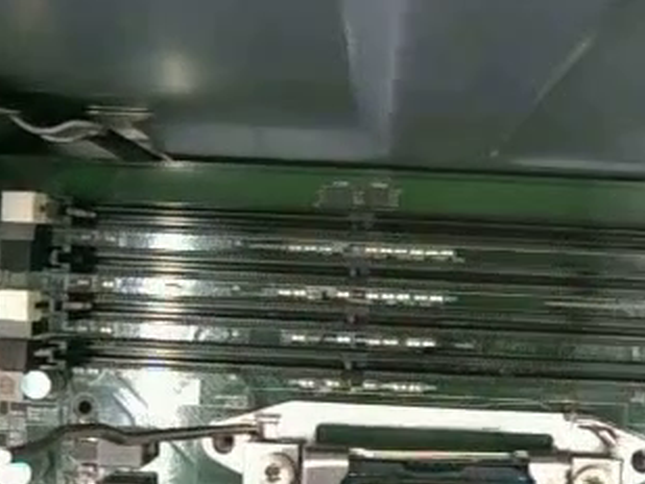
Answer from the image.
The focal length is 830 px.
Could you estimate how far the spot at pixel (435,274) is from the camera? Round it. Around 0.19 m.
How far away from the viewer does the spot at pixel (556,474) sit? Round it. Around 0.18 m.
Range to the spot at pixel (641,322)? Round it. Around 0.18 m.
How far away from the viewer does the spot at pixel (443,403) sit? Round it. Around 0.18 m.
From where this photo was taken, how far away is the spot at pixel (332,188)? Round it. Around 0.19 m.
